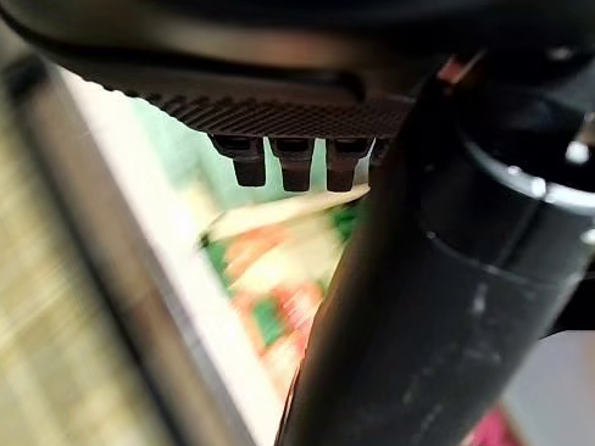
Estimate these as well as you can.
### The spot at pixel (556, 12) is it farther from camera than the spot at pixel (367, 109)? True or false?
false

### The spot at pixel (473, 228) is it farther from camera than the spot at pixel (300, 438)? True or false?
false

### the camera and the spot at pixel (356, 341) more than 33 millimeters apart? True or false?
true

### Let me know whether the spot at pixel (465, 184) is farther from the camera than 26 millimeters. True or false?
true

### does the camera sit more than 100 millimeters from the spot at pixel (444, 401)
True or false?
false

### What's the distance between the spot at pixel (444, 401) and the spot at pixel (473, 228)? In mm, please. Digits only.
31

